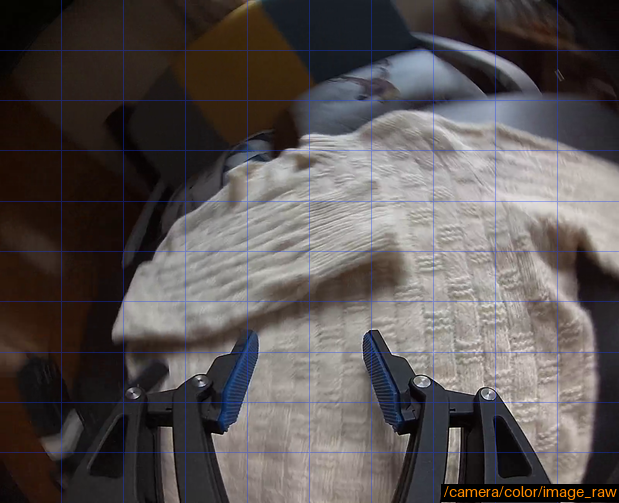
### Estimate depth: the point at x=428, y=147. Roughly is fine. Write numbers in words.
sixteen centimetres

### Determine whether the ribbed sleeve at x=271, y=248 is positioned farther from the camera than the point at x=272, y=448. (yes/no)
yes

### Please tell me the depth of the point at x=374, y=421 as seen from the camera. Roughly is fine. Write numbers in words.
ten centimetres

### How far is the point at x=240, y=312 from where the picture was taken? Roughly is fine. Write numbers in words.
seventeen centimetres

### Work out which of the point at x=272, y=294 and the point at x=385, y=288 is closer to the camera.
the point at x=385, y=288

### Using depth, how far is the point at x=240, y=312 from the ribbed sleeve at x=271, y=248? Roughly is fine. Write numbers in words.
six centimetres

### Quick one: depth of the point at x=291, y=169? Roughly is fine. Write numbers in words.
twenty-three centimetres

